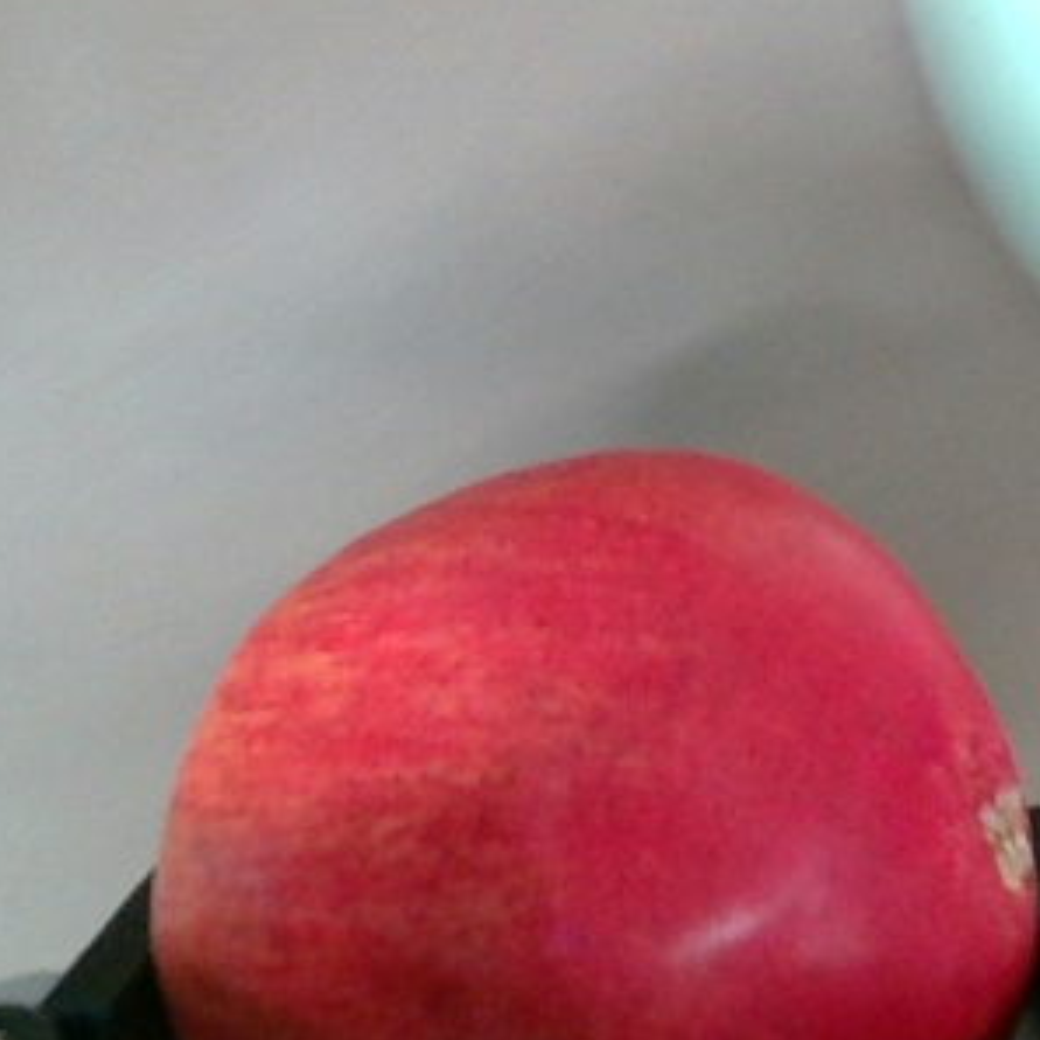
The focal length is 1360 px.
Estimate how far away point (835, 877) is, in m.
0.106
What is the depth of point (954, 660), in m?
0.129
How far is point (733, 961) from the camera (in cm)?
10.2
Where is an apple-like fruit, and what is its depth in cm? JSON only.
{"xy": [593, 838], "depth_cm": 10.3}
